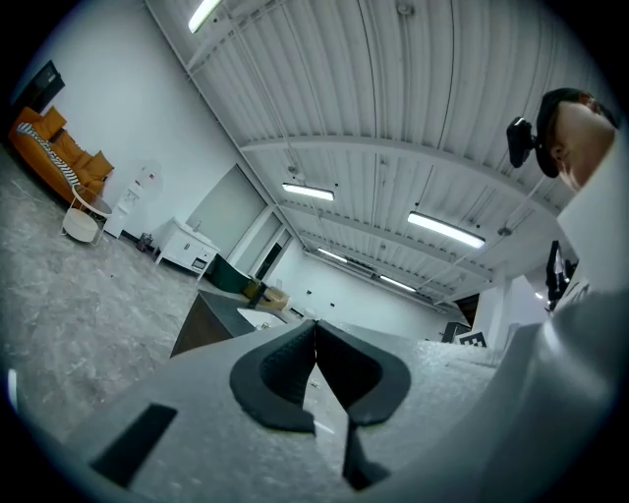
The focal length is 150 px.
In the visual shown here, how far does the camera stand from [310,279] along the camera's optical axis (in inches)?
240.34

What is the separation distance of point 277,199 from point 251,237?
135.0 centimetres

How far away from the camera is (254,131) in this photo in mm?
2277

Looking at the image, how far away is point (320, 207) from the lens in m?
3.632

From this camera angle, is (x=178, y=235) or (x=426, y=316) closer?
(x=178, y=235)

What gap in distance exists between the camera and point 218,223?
10.733 ft

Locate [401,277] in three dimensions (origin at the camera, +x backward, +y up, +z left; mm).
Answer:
(-4214, -880, -2697)

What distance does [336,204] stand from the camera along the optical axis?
125.26 inches

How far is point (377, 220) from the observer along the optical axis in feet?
9.550

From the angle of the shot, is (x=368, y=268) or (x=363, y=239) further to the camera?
(x=368, y=268)

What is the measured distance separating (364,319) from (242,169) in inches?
240.63

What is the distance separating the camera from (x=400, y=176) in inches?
70.58

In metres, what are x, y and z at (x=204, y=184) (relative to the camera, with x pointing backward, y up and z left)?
(-2.530, 1.363, 2.292)

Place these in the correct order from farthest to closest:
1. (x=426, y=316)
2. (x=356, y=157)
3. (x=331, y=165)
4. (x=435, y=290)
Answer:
1. (x=426, y=316)
2. (x=435, y=290)
3. (x=331, y=165)
4. (x=356, y=157)

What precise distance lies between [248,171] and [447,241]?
15.192 feet

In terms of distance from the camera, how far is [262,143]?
7.555ft

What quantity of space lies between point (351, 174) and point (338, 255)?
11.372 feet

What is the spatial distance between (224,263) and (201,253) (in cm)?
57.6

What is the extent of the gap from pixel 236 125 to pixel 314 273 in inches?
216.82

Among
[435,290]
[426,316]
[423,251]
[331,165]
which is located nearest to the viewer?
[331,165]

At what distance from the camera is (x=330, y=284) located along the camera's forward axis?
584.2 centimetres

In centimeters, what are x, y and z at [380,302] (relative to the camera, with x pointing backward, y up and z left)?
(-513.3, -198.2, -246.8)

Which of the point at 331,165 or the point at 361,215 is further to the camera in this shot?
the point at 361,215
